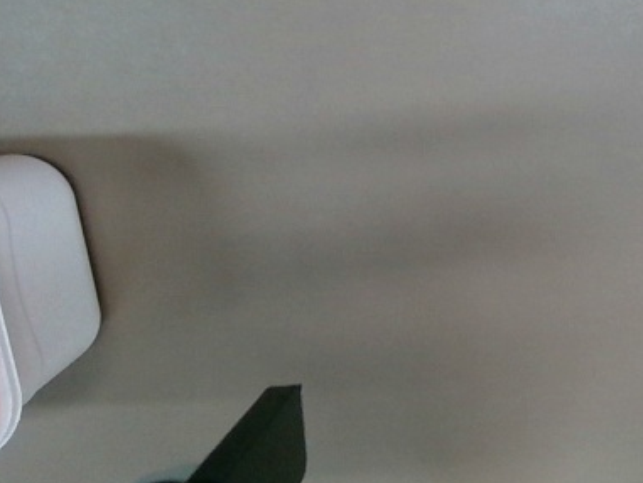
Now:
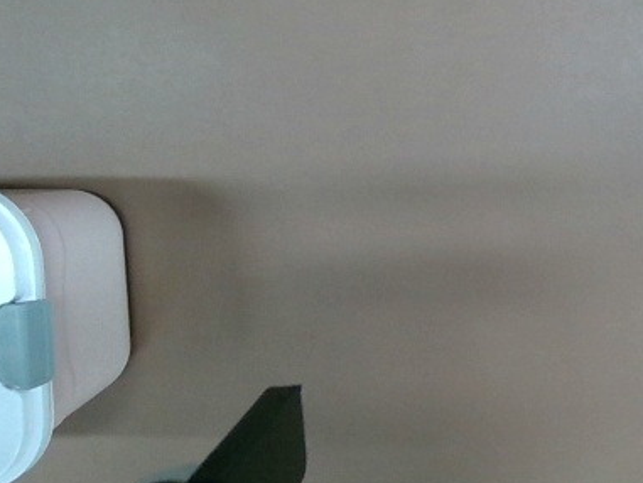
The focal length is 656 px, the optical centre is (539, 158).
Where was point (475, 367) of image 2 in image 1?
[462, 303]
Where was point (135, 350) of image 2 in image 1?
[106, 316]
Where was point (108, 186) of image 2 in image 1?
[50, 147]
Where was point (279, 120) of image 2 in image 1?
[227, 63]
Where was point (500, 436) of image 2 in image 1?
[494, 370]
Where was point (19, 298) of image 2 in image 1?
out of view
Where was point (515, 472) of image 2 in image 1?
[512, 403]
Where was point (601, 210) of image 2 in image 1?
[580, 131]
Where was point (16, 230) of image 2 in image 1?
out of view
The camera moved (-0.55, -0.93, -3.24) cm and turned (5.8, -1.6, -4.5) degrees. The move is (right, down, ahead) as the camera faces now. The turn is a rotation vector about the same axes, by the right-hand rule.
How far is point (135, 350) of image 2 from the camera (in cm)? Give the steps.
Same point in image 1: (106, 316)
Lens distortion: small
Without the rotation = (106, 316) rotated by (-5.8, 1.6, 4.5) degrees = (107, 350)
Parallax in x = 107 - 135 = -28 px
Pixels from centre = 107 - 539 = -432 px
Depth = (focal length · move right - pixels from centre · move ahead) / parallax = (656 · (-0.55) - (-432) · (-3.24)) / (-28) = (-360.8 - 1399.68) / (-28) = -1760.48 / (-28) = 62.9 cm
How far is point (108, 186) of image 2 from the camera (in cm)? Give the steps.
Same point in image 1: (50, 147)
Lens distortion: too large to triangulate
Depth by eye ≈ 62.8 cm
